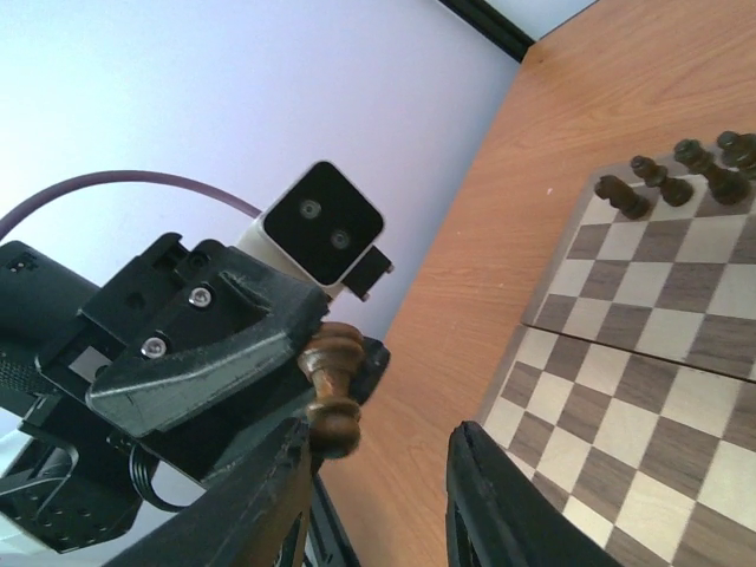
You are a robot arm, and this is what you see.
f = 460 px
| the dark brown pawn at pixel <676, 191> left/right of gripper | right |
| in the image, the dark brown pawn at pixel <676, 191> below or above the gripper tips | above |
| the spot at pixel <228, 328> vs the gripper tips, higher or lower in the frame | higher |
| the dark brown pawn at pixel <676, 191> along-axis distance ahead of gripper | 21 cm |
